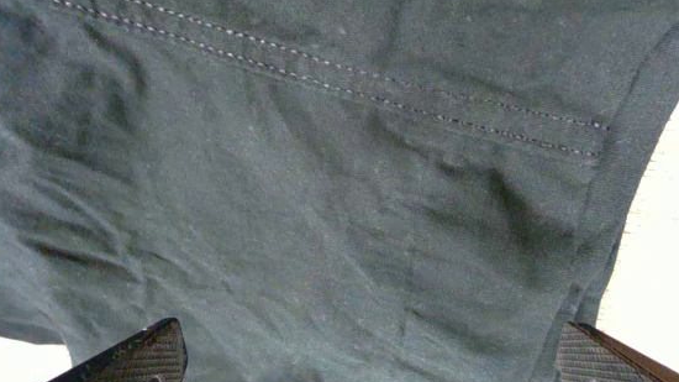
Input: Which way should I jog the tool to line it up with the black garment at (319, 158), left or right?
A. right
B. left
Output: B.
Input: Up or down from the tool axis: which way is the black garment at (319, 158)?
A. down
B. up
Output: B.
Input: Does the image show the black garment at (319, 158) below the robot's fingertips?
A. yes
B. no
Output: B.
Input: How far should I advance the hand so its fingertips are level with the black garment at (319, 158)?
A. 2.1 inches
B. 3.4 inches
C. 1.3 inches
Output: A.
